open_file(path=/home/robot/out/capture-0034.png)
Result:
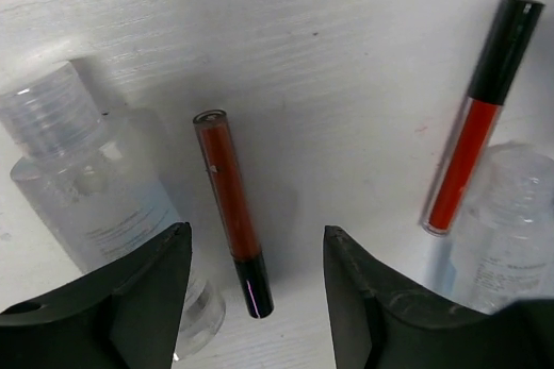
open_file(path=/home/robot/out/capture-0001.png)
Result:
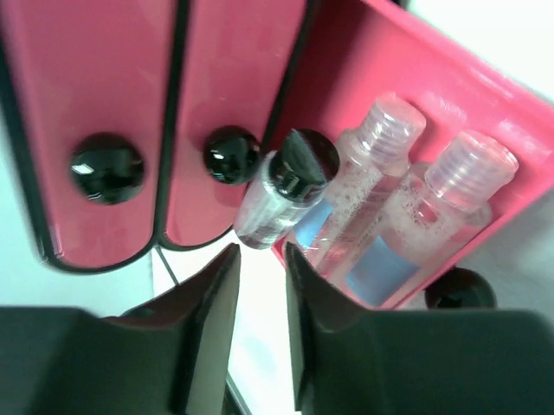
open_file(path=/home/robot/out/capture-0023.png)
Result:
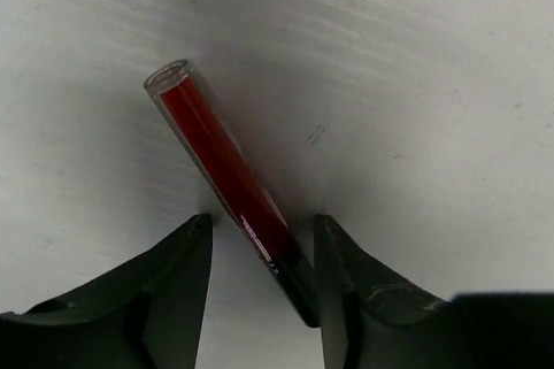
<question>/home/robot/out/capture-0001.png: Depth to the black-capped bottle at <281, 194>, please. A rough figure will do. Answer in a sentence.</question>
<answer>The camera is separated from the black-capped bottle at <281, 194> by 16 centimetres.</answer>
